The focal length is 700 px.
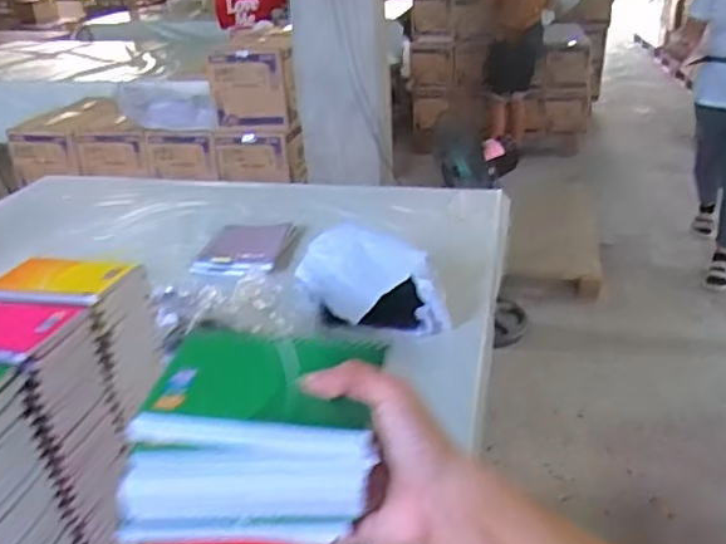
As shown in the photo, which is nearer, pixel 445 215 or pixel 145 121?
pixel 445 215

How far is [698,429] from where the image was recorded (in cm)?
206.1

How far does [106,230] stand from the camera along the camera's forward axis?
160.8 centimetres

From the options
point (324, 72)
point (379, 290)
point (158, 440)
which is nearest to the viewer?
point (158, 440)

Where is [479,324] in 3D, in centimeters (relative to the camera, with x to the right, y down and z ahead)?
(18.0, 8.2, 107.6)

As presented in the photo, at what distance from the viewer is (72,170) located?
254.2 centimetres

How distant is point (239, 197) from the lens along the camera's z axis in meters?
1.65

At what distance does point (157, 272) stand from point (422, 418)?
1197 millimetres

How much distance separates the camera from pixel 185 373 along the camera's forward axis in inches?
16.40

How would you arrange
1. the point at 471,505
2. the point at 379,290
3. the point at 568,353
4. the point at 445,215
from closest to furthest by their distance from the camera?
the point at 471,505, the point at 379,290, the point at 445,215, the point at 568,353

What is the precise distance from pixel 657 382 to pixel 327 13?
1483mm

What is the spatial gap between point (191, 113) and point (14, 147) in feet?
2.08

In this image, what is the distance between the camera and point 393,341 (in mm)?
1074

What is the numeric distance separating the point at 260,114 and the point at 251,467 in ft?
6.92

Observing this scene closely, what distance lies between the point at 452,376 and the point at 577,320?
1.46 m

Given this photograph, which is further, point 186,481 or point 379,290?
point 379,290

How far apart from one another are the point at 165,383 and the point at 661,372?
2038 mm

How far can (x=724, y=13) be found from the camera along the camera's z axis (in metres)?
2.42

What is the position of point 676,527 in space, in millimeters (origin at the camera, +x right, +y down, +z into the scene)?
(765, 622, 1682)

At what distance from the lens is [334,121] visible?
2160mm

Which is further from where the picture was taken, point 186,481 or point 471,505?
point 186,481

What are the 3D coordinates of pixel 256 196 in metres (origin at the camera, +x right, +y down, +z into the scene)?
(-0.251, -0.178, 1.658)

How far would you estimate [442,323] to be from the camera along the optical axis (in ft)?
3.50
